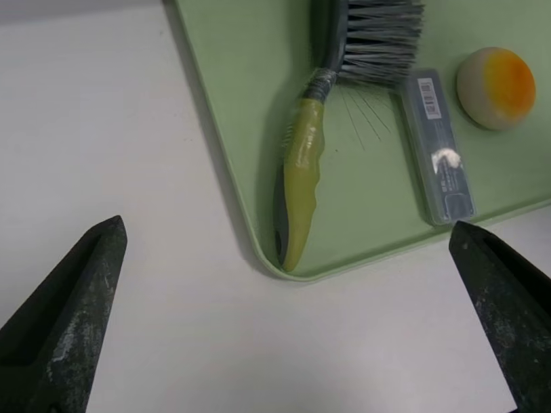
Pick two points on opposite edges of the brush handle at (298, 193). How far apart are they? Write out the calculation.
Actual size: about 11.7 cm
Edge pixels: (288, 271), (311, 99)
Size in pixels = sqrt((311 - 288)^2 + (271 - 99)^2) = 174 px
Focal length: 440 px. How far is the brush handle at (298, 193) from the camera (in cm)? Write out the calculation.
Distance from the camera = focal length * actual size / size in pixels = 440 * 11.7 / 174 = 29.6 cm
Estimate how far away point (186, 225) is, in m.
0.295
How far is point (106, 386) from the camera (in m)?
0.266
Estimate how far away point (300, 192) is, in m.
0.287
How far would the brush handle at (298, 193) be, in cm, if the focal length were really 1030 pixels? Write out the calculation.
Distance from the camera = focal length * actual size / size in pixels = 1030 * 11.7 / 174 = 69.3 cm
